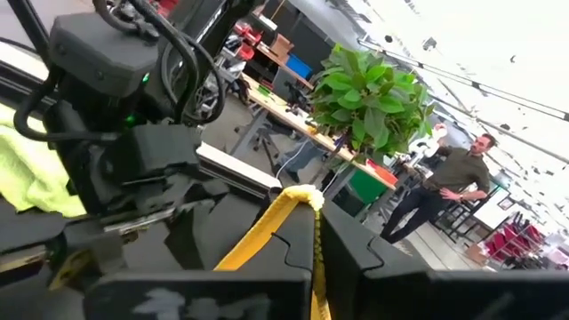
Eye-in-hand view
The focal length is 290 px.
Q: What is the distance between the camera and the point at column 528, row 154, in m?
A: 4.065 m
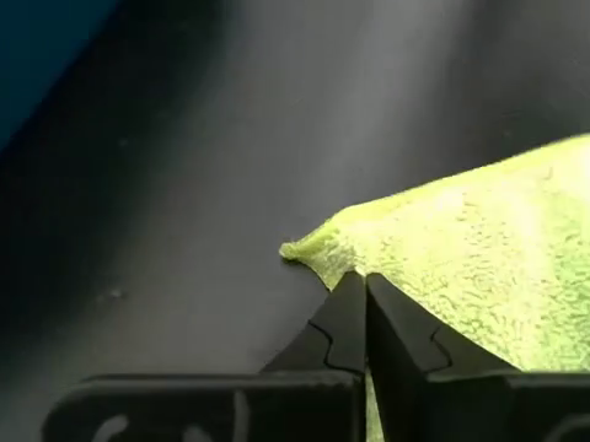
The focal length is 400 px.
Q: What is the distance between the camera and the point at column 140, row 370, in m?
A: 0.104 m
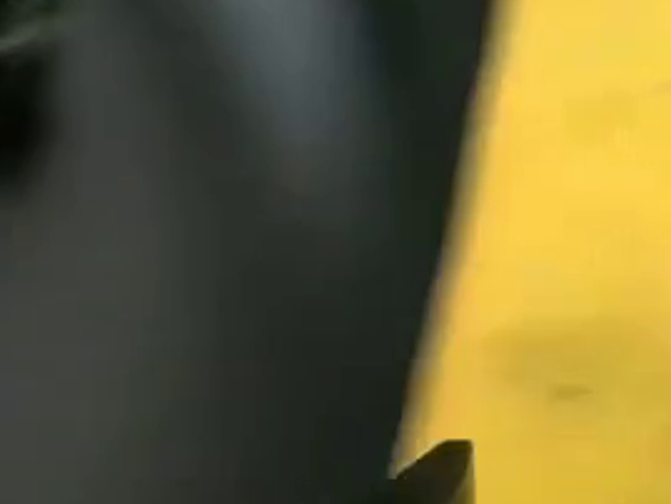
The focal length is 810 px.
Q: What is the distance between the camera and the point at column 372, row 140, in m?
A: 0.268 m
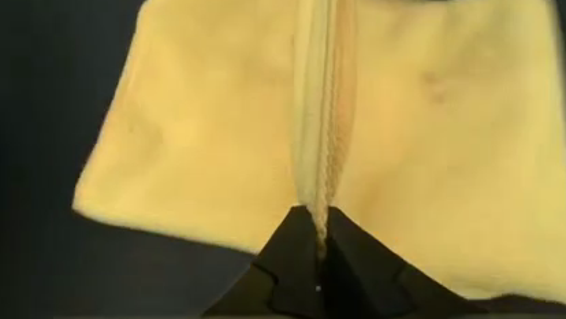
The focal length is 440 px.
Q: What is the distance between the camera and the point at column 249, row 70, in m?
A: 0.223 m
